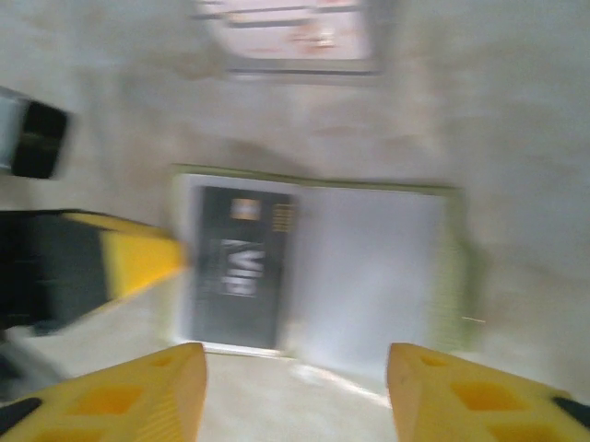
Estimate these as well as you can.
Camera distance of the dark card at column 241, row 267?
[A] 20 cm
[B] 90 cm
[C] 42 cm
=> A
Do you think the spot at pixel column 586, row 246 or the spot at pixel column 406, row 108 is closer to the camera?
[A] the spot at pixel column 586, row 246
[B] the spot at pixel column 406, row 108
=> A
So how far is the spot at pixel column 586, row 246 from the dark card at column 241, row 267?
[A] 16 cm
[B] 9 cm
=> A
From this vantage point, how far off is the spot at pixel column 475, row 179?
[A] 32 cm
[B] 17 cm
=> B
